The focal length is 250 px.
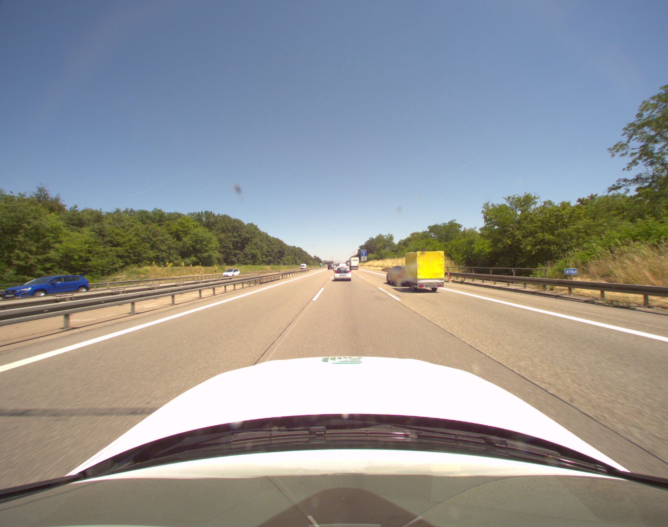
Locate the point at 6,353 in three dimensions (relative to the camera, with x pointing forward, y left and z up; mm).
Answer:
(4495, 5984, -1634)

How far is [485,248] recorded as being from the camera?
40906 millimetres

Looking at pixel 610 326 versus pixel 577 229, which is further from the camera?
pixel 577 229

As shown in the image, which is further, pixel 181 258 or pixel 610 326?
pixel 181 258

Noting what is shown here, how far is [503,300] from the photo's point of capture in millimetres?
10387

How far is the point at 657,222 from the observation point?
41.7 feet

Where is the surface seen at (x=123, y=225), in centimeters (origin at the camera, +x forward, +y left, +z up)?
(5297, 4555, 759)

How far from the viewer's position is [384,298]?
11555 millimetres

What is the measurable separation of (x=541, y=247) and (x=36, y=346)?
35.5 metres

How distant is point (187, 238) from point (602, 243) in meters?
77.2

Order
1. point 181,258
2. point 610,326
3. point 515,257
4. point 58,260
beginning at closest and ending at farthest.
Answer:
1. point 610,326
2. point 515,257
3. point 58,260
4. point 181,258

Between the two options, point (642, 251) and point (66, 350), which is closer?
point (66, 350)

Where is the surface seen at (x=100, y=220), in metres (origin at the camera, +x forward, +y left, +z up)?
(48.41, 46.16, 7.93)

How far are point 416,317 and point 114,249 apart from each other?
6233cm

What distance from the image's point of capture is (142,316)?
8.01 meters

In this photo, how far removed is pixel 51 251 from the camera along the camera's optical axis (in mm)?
39810

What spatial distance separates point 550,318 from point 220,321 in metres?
9.14

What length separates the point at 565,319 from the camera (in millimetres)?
6730

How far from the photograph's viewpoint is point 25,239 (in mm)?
33402

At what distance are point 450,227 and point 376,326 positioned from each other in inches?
2213

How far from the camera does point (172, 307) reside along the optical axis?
9628 mm

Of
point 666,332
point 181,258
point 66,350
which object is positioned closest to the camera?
point 66,350

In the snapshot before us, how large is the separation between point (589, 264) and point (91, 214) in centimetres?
7218
